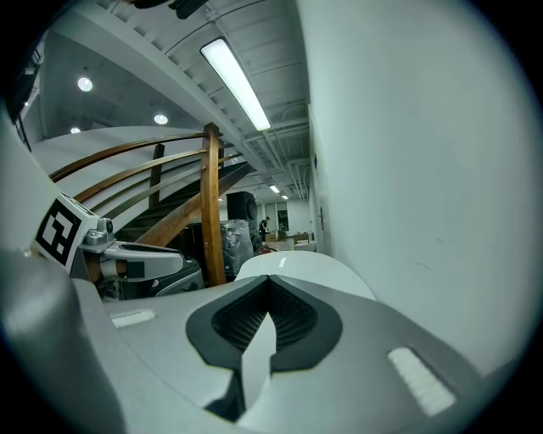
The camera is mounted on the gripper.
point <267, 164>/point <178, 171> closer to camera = Point <178, 171>.
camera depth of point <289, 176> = 3.22m.
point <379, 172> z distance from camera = 0.27m.
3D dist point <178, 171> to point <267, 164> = 1.97m.
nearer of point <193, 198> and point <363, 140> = Point <363, 140>.
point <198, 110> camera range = 1.07m.
